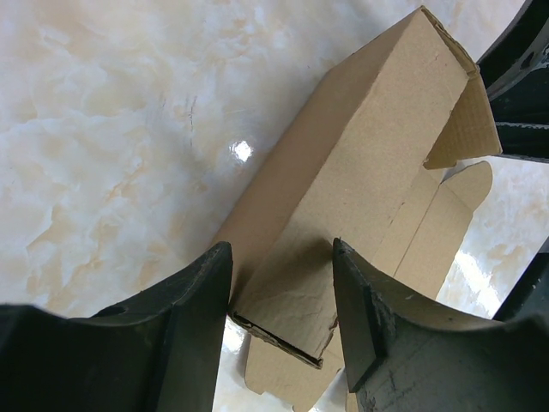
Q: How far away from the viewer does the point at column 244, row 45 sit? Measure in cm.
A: 23.0
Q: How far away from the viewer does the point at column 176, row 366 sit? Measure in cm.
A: 7.4
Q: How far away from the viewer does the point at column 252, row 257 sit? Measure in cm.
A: 14.6
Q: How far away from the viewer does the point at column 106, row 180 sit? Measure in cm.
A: 19.6
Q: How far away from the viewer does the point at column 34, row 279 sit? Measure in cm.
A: 18.1
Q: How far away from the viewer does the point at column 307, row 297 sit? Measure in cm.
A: 14.3
